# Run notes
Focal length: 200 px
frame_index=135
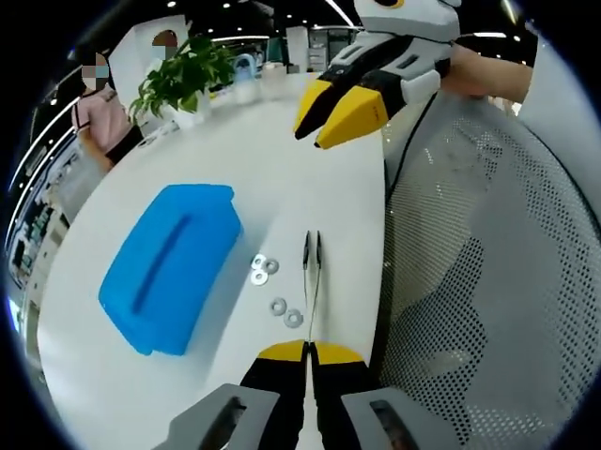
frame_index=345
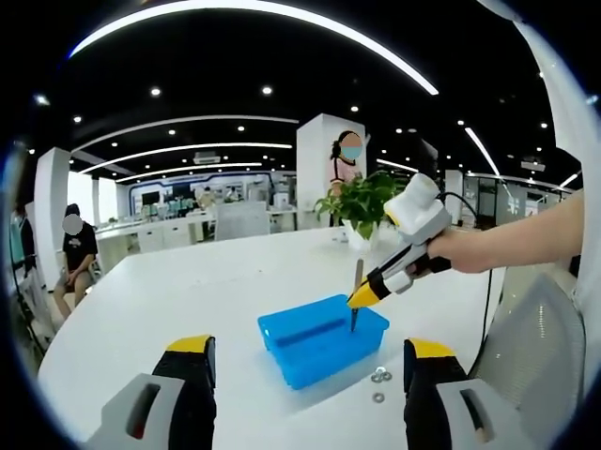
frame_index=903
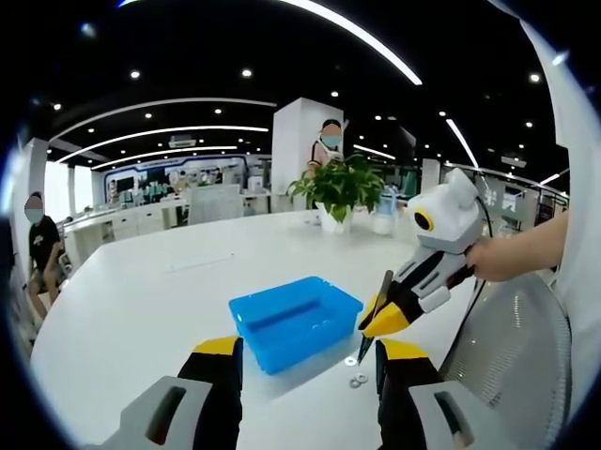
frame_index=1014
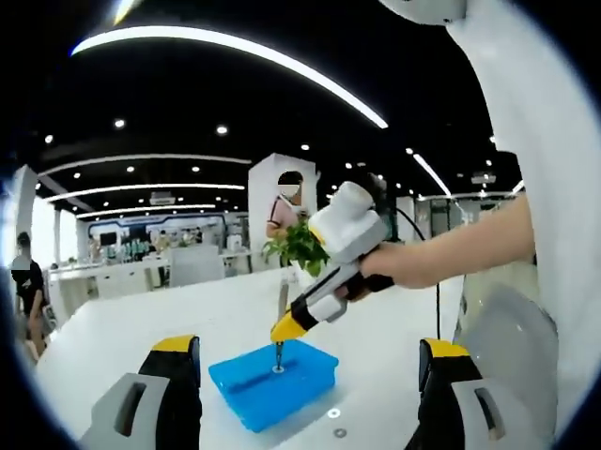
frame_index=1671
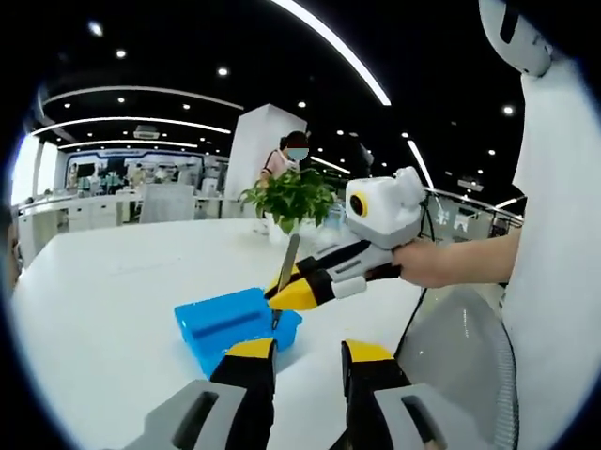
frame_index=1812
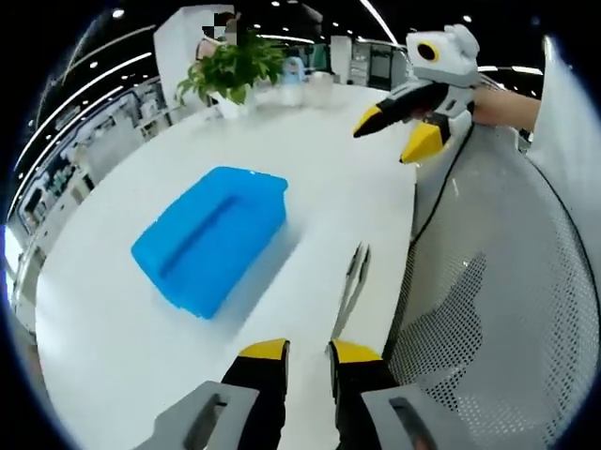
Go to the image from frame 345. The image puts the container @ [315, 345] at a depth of 289 mm.
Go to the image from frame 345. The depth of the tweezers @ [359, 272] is 276 mm.
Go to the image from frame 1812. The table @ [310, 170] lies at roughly 319 mm from the camera.
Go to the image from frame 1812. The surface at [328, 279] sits 195 mm from the camera.
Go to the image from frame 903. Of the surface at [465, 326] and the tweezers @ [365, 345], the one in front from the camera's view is the tweezers @ [365, 345].
